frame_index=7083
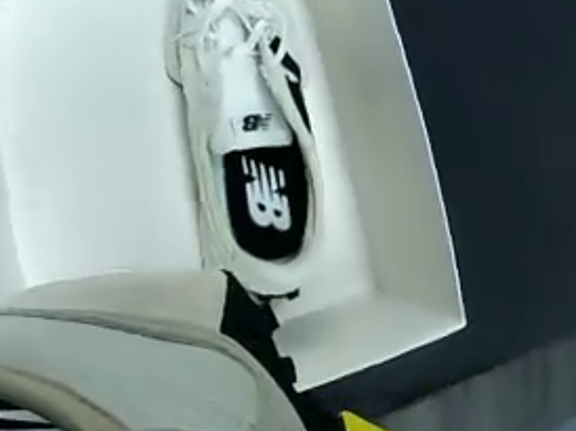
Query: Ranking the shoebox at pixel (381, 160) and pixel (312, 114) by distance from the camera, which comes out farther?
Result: Pixel (312, 114).
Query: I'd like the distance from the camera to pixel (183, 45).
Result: Approx. 29.8 centimeters.
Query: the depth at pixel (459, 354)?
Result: Approx. 40.0 centimeters.
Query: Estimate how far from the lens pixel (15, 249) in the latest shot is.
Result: Approx. 32.6 centimeters.
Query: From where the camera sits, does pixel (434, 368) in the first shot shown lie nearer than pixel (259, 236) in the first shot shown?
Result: No.
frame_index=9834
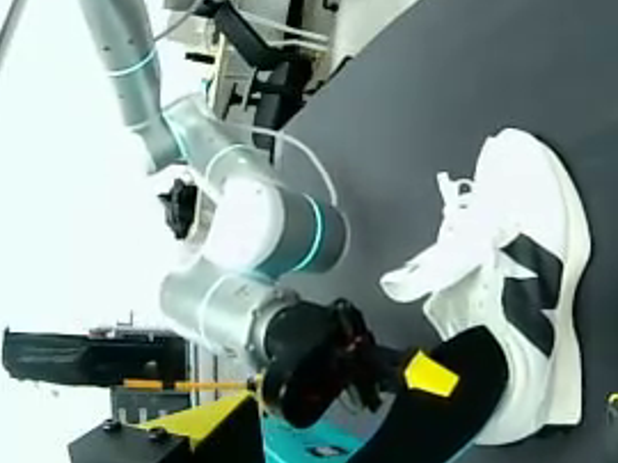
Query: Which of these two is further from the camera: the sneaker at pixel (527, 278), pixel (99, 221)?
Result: Pixel (99, 221).
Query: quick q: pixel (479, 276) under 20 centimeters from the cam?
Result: No.
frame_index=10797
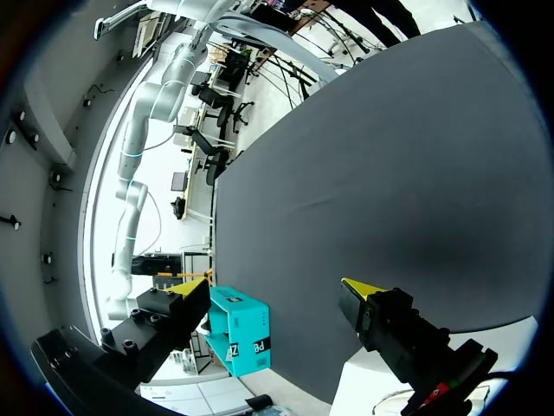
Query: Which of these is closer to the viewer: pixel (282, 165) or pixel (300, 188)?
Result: Pixel (300, 188).
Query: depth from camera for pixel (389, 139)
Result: Approx. 31.0 centimeters.
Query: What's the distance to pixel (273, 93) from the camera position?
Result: Approx. 229.1 centimeters.
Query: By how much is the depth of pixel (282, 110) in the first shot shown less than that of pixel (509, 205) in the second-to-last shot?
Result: 9.4 centimeters.
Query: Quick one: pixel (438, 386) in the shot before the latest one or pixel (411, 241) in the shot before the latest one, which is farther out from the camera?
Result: Pixel (411, 241) in the shot before the latest one.
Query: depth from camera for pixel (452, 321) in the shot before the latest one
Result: Approx. 39.1 centimeters.
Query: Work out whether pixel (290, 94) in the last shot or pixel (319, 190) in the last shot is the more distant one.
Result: Pixel (290, 94) in the last shot.
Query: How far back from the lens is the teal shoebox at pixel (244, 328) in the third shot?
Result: Approx. 51.2 centimeters.
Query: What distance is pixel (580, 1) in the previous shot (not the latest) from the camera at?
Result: Approx. 39.2 centimeters.
